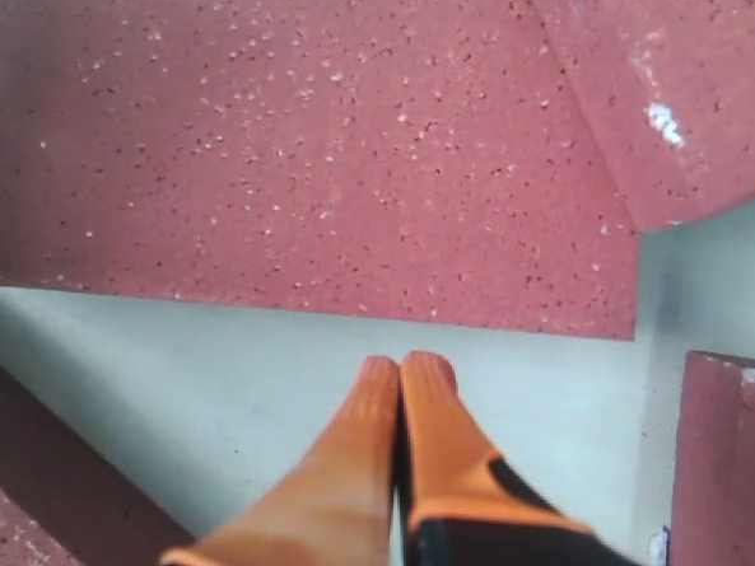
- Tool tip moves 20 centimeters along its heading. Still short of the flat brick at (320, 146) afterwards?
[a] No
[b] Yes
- a
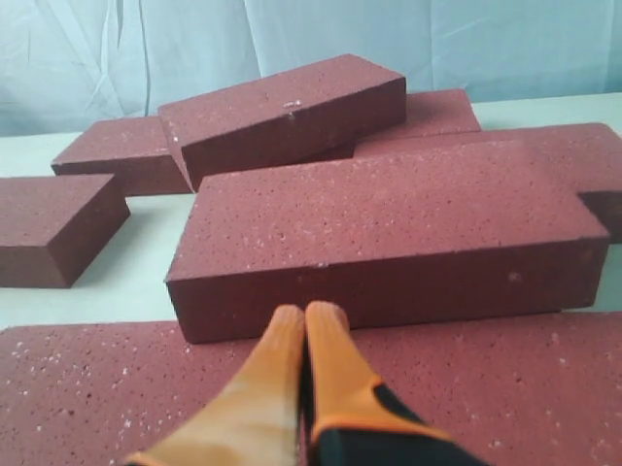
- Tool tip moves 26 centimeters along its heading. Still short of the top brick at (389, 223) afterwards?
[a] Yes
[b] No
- b
